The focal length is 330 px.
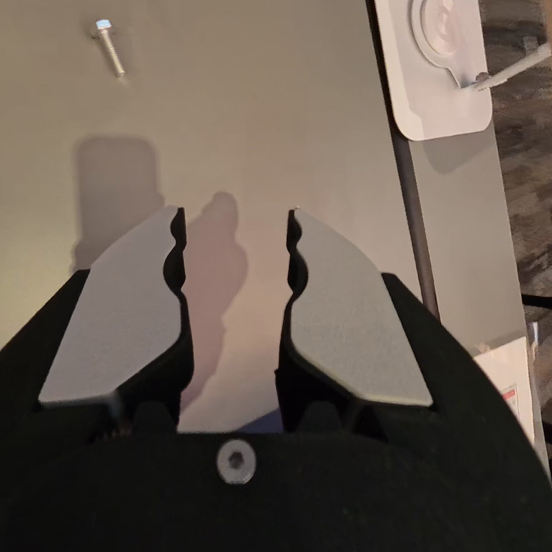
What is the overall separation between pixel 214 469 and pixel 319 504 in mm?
15

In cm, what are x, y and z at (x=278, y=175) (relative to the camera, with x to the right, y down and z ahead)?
(-0.1, -8.4, 25.8)

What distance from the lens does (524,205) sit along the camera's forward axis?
6.288 feet

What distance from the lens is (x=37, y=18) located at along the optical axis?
0.159 metres

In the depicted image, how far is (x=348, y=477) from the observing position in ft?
0.175

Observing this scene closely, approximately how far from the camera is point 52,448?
0.053 meters

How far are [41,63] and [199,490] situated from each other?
0.765 ft

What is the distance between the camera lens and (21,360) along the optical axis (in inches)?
2.52

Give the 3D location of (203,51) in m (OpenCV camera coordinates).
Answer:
(-0.054, -0.165, 0.213)

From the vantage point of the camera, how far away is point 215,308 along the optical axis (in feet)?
0.794

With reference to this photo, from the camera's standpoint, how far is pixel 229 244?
0.242 m

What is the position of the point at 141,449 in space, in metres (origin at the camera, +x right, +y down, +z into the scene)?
(-0.021, 0.026, 0.052)

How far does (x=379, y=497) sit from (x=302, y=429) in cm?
1.4

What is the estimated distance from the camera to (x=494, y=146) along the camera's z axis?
0.411 m

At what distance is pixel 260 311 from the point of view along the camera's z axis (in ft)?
0.860
